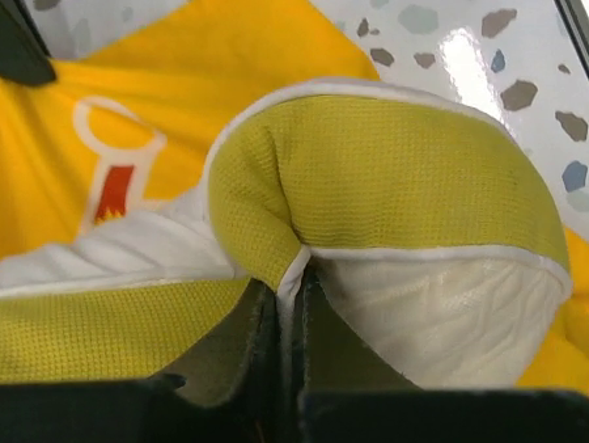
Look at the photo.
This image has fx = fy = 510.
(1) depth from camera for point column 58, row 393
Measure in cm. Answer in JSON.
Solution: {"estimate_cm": 3.5}
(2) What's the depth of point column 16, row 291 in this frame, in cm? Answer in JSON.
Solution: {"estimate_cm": 16.1}
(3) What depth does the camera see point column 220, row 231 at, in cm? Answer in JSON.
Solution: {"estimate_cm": 13.7}
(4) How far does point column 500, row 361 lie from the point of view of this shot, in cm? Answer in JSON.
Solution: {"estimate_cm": 13.8}
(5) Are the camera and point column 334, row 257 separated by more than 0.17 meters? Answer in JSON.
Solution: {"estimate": false}
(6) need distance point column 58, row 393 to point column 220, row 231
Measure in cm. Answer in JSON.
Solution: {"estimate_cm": 10.2}
